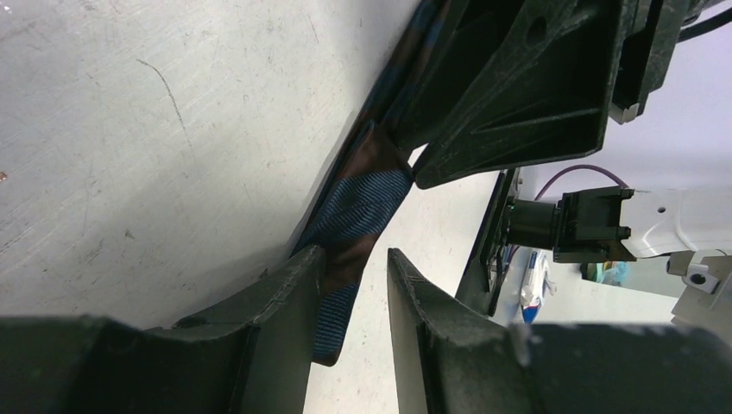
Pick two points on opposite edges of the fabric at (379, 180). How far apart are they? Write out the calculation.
True span ≈ 3.8 cm
Opposite edges: (336, 162), (407, 193)
Span in the image = √((407 - 336)² + (193 - 162)²) = 77 px
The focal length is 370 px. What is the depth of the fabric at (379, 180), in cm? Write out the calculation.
Distance from the camera = focal length × true span / span in the image = 370 × 3.8 / 77 = 18.3 cm
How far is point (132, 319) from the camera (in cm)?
9.8
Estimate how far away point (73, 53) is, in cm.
8.0
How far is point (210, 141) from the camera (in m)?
0.11
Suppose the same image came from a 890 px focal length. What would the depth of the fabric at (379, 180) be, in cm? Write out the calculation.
Distance from the camera = focal length × true span / span in the image = 890 × 3.8 / 77 = 43.9 cm
